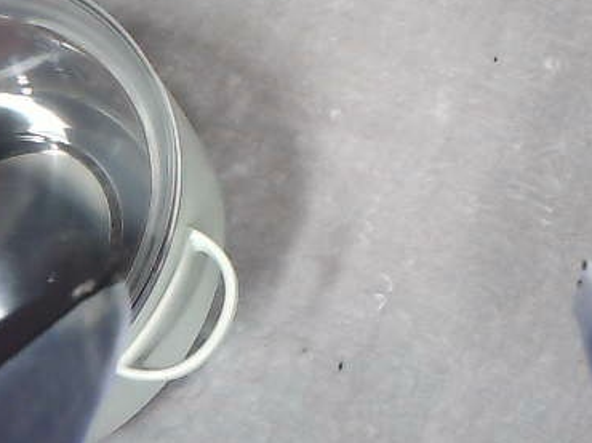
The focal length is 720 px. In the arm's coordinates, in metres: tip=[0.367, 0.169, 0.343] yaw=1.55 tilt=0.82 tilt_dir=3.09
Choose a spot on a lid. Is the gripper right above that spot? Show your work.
Lid: at (50, 170)
Going straight down, the gripper lands at: (324, 424)
Error right in the picture ≈ -0.177 m
Error up in the picture ≈ 0.144 m
Picture right, in the arm's axes = (cos(yaw), sin(yaw)) = (cos(1.55), sin(1.55)) = (0.021, 1.000)
Picture up, in the arm's axes = (-sin(yaw), cos(yaw)) = (-1.000, 0.021)
Move = error right * picture right + error up * picture up = -0.177 * (0.021, 1.000) + 0.144 * (-1.000, 0.021) = (-0.148, -0.174) m
Target = tip + move = (0.367, 0.169) + (-0.148, -0.174) = (0.219, -0.005) m
Length of the move = sqrt((-0.148)^2 + (-0.174)^2) = 0.228 m
Lined up (within 0.02 m)? 0.228 >= 0.02, so no
